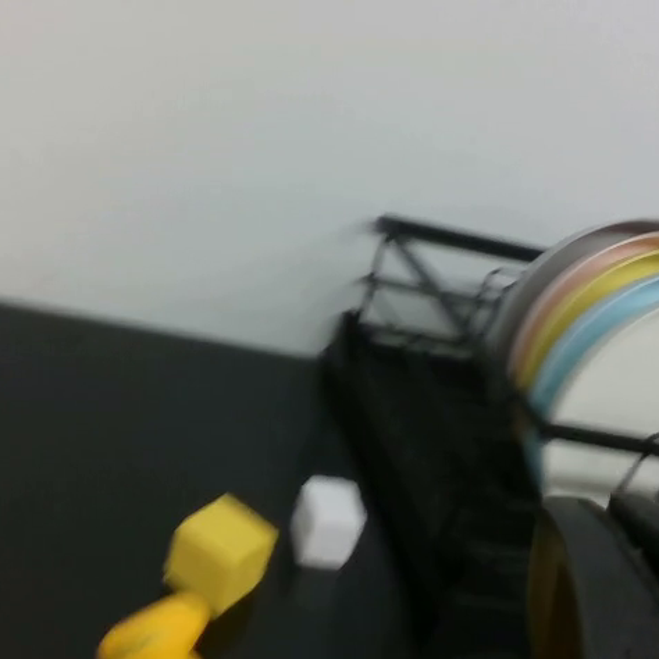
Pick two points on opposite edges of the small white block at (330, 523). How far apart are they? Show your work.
Real size ~ 4.1 cm
Edge pixels: (293, 514), (360, 531)
Apparent size = sqrt((360 - 293)**2 + (531 - 514)**2) = 69 px
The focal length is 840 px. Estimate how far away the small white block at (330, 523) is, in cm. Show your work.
Distance = focal length * real size / apparent size = 840 * 4.1 / 69 = 49.9 cm
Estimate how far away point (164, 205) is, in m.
0.64
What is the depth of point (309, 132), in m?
0.63
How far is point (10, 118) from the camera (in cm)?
59.5
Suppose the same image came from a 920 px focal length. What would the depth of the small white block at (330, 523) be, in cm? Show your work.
Distance = focal length * real size / apparent size = 920 * 4.1 / 69 = 54.7 cm
